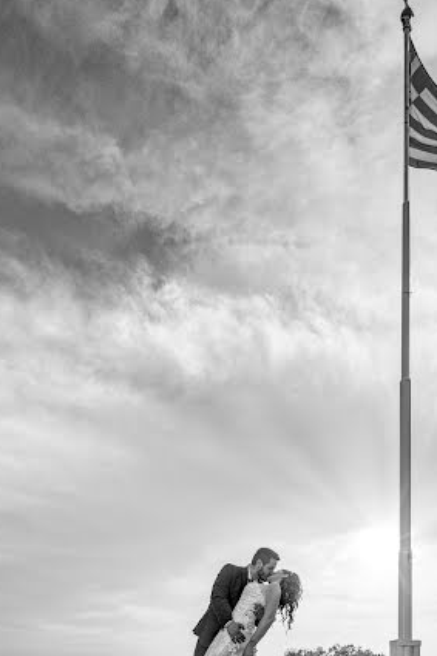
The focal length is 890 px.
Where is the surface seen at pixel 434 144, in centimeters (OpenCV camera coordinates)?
(359, -305, 1467)

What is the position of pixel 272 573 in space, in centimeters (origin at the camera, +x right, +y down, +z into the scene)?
(57, 257, 923)

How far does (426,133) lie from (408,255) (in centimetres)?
228

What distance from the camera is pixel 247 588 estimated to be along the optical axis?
928 centimetres

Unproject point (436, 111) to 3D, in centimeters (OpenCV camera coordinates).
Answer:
(363, -361, 1477)

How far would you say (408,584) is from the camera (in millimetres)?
11994

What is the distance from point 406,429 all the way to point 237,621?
4.77 m

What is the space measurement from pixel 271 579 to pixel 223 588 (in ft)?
1.91

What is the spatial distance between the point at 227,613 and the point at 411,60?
32.8 ft

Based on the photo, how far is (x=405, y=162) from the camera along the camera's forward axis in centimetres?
1457

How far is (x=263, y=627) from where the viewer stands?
9.08 metres

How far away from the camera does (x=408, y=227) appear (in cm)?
1407

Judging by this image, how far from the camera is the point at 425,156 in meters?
14.6

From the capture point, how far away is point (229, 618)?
929 centimetres

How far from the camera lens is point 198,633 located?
9.72m

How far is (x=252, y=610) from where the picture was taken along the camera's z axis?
918 cm
